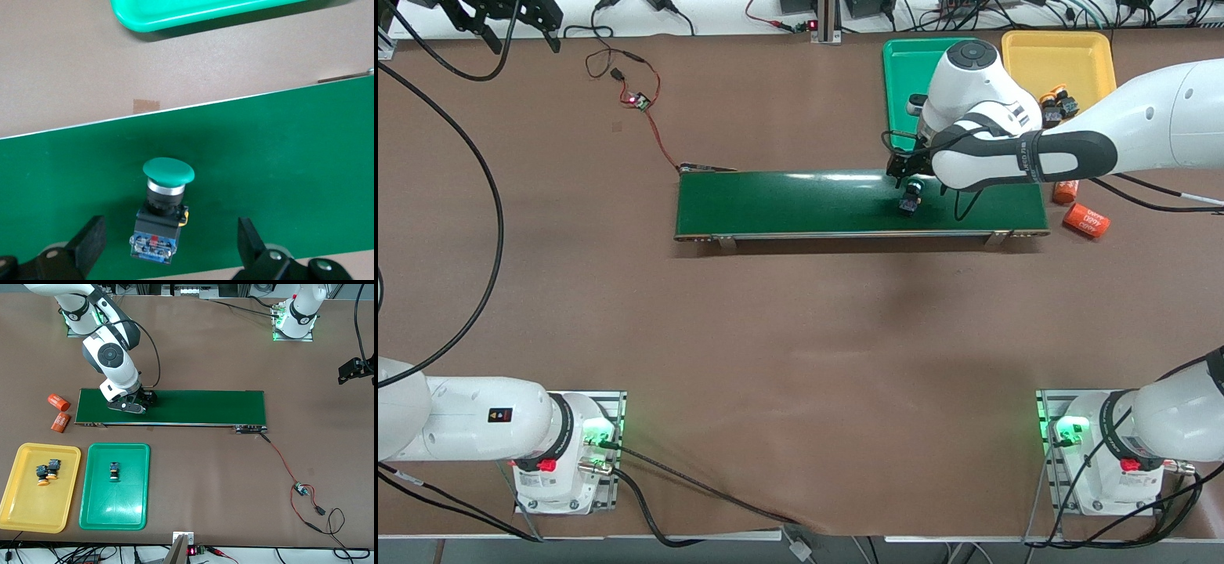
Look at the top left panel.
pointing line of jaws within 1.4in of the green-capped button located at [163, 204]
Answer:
yes
